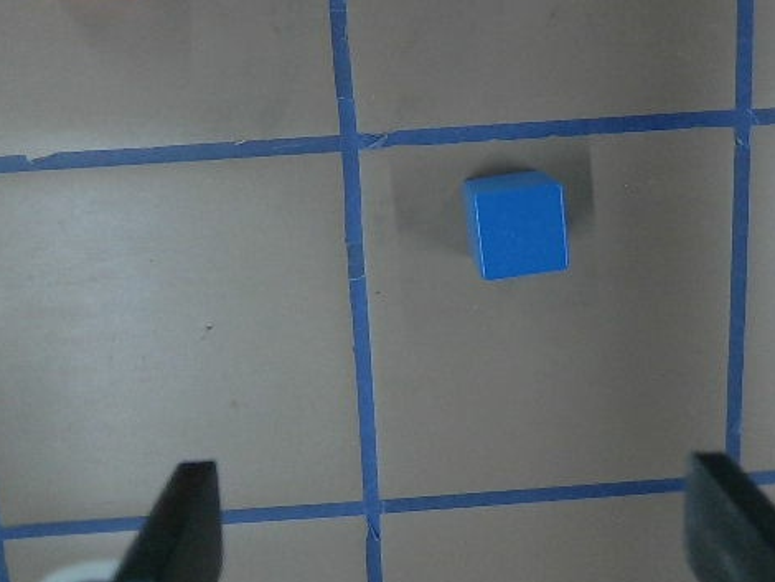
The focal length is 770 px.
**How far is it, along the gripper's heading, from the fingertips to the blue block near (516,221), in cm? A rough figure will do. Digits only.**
26

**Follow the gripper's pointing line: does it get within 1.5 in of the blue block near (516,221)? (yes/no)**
No.

